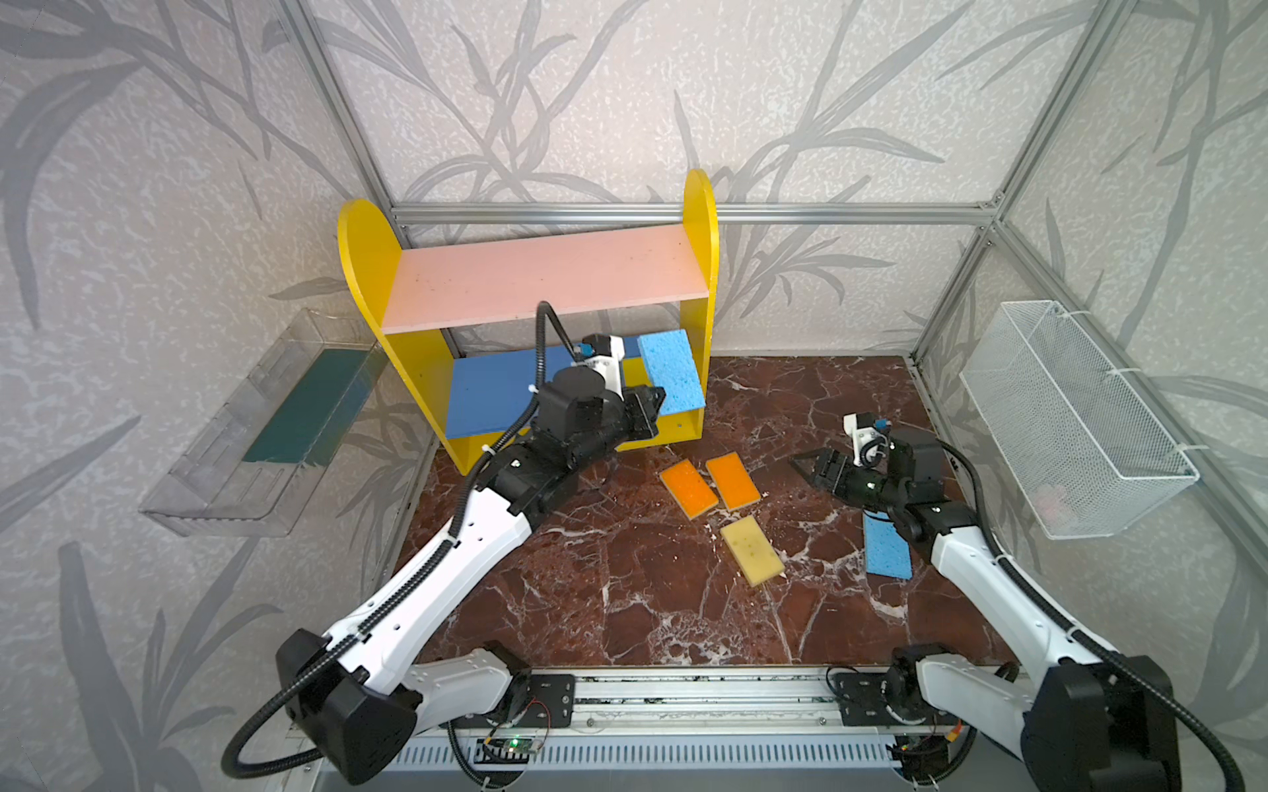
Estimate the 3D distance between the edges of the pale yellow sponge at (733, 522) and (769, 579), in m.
0.12
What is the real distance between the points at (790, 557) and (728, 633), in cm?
18.5
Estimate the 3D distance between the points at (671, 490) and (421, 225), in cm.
74.5
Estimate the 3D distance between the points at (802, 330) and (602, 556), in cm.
73.7
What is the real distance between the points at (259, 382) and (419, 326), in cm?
22.6
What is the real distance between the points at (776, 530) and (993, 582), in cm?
45.4
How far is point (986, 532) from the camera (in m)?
0.57
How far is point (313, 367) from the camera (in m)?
0.77
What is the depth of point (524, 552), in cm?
91.2
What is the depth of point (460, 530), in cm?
46.1
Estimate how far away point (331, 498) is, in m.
0.83
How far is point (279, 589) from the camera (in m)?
0.72
